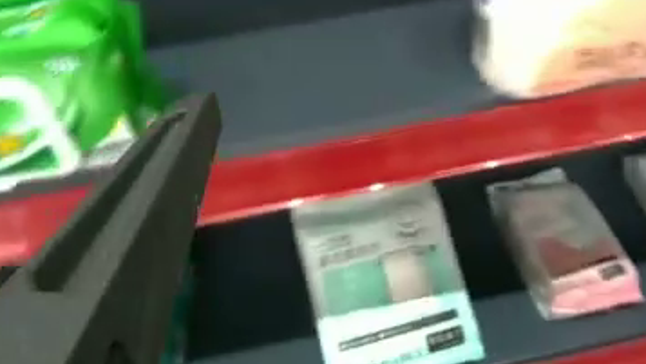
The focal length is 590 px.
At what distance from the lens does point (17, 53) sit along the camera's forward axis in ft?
1.066

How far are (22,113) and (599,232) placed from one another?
2.050 feet

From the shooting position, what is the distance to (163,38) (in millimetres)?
497

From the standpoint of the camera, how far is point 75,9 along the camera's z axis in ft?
1.079

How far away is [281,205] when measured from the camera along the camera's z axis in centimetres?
39.7

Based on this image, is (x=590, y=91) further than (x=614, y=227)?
No

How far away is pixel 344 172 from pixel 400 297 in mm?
313

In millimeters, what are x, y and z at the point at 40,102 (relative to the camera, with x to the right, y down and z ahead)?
(-148, -43, 340)

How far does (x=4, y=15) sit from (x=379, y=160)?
22.6cm

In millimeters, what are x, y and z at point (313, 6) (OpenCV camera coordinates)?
(-6, -147, 497)

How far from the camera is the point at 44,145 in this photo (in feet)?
1.180

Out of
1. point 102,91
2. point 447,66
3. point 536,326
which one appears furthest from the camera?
point 536,326

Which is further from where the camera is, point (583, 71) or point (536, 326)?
point (536, 326)

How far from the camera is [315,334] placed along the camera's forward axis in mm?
724

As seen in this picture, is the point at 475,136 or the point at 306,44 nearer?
the point at 475,136

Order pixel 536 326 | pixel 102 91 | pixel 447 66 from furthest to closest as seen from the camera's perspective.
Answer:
pixel 536 326, pixel 447 66, pixel 102 91

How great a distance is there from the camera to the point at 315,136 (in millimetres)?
382

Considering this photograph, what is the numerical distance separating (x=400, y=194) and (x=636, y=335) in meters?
0.314

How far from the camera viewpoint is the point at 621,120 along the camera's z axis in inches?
15.03

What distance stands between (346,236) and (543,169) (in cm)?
31.2

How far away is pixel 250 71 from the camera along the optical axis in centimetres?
44.3

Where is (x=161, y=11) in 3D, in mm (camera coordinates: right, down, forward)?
(-136, -148, 530)
